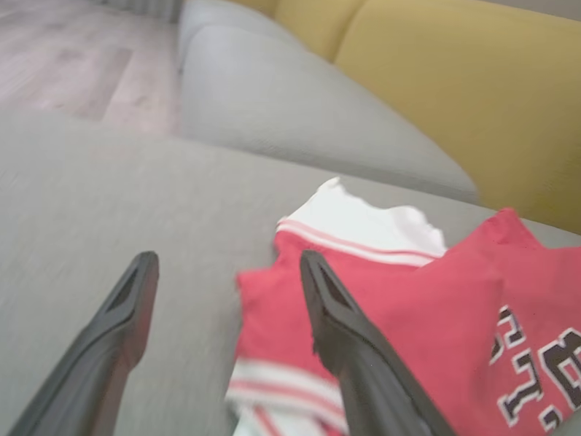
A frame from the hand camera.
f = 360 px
Operator: distance from camera to the surface at (17, 352)?
Robot: Depth: 0.136 m.
Operator: Next: the surface at (186, 352) or the surface at (251, 243), which is closer to the camera?
Robot: Closer: the surface at (186, 352)
Operator: Depth to the surface at (231, 380), please.
Robot: The camera is 0.157 m from the surface at (231, 380).
Operator: Who is nearer to the camera, the surface at (239, 368) or the surface at (361, 49)?
Robot: The surface at (239, 368).
Operator: Determine the distance from the surface at (186, 352) to the surface at (17, 352).
Robot: Looks like 0.077 m.
Operator: Along the viewing direction, how far away is the surface at (81, 63)?
Robot: About 1.534 m.
Operator: need distance the surface at (239, 368) to the surface at (361, 49)
Robot: Roughly 1.488 m in a straight line.
